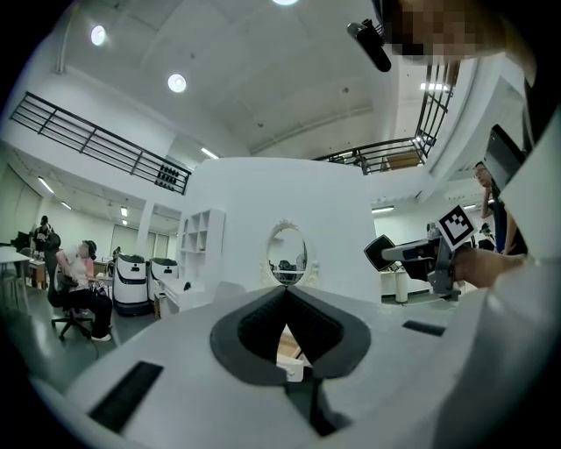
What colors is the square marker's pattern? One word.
Black-and-white

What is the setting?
A large, white indoor workspace

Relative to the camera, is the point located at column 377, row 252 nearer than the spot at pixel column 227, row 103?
yes

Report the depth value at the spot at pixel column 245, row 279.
about 1.48 m

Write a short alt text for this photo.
A fisheye view from a gripper shows a bright white room with an oval mirror, shelves and people at work.

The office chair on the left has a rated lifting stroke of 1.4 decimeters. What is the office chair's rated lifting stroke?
1.4 decimeters

